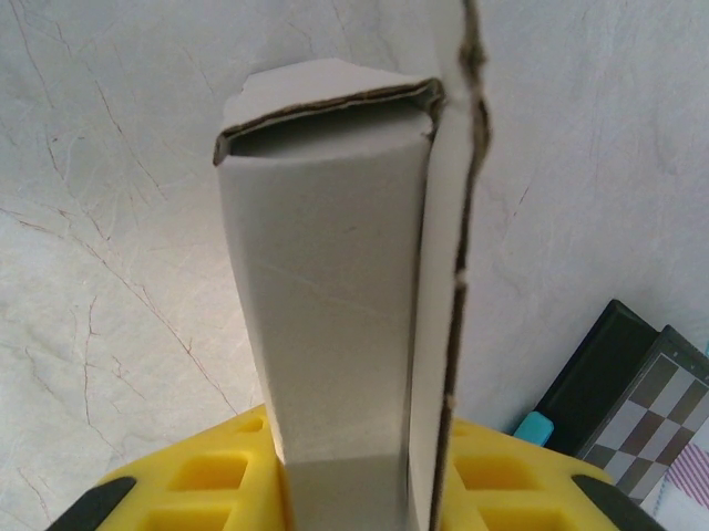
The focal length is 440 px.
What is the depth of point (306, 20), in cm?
16.0
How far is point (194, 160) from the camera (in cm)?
16.3
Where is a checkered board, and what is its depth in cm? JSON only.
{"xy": [660, 412], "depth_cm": 34.3}
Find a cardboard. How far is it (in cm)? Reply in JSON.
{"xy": [324, 146], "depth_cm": 5.1}
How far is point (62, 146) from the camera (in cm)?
14.4
